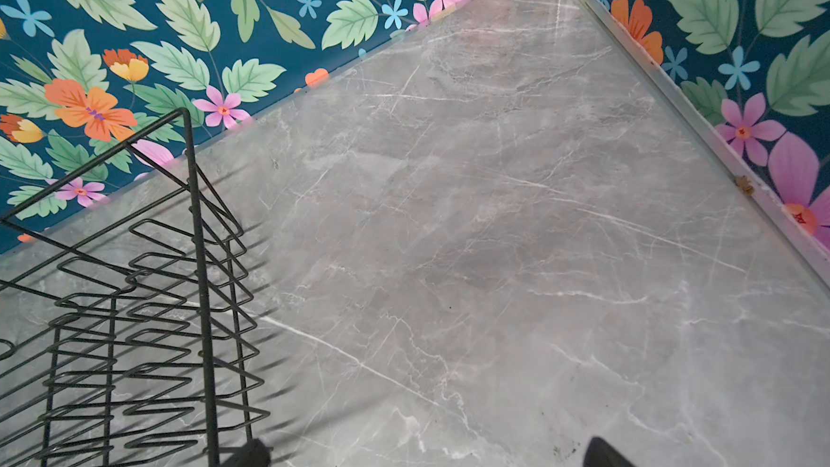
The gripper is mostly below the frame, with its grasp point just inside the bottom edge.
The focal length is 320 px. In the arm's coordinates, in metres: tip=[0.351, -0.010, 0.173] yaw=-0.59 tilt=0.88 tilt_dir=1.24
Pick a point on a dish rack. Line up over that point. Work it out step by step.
Dish rack: pixel (101, 415)
Spot straight below the gripper: (479, 428)
Error right in the picture: about -0.392 m
Error up in the picture: about 0.003 m
Picture right, in the arm's axes = (cos(yaw), sin(yaw)) = (cos(-0.59), sin(-0.59)) = (0.831, -0.556)
Picture up, in the arm's axes = (-sin(yaw), cos(yaw)) = (0.556, 0.831)
Move = error right * picture right + error up * picture up = -0.392 * (0.831, -0.556) + 0.003 * (0.556, 0.831) = (-0.324, 0.220) m
Target = tip + move = (0.351, -0.010) + (-0.324, 0.220) = (0.027, 0.210) m
Distance to move = sqrt((-0.324)^2 + 0.220^2) = 0.392 m
Lined up before the move (within 0.02 m)? 0.392 >= 0.02, so no
